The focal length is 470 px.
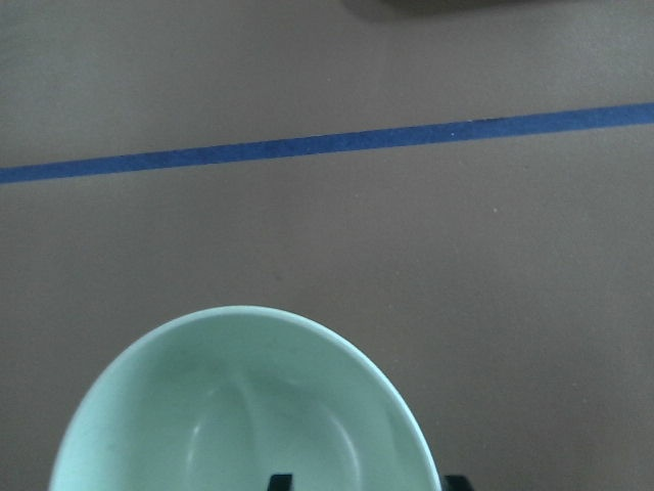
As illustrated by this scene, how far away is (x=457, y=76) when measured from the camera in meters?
0.229

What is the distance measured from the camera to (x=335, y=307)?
215 mm

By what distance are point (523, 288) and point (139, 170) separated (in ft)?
0.662

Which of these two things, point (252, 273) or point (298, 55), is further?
point (298, 55)

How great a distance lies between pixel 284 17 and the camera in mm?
259

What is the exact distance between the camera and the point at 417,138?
0.226m

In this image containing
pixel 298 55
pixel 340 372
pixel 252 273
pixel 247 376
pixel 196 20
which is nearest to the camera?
pixel 340 372

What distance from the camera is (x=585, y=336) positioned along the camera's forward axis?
0.624 ft

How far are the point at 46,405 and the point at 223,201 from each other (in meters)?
0.134

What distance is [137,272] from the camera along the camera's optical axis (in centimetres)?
24.1

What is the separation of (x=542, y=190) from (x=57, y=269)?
245 mm

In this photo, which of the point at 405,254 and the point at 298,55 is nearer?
the point at 405,254

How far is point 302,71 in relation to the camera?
0.249 metres

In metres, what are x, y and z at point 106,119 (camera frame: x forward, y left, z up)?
(0.269, 0.126, 0.071)

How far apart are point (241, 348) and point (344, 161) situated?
0.102m

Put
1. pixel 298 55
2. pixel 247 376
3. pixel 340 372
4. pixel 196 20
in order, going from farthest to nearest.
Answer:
pixel 196 20 → pixel 298 55 → pixel 247 376 → pixel 340 372

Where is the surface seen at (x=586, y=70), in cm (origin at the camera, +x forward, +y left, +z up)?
(21.7, -11.9, 8.0)

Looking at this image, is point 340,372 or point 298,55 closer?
point 340,372

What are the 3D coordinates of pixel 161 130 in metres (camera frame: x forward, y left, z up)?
(0.259, 0.091, 0.062)

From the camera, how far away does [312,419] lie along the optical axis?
199 mm

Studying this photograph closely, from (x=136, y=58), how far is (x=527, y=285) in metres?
0.245

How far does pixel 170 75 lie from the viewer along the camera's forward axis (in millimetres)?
267

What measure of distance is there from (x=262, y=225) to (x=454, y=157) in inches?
3.83
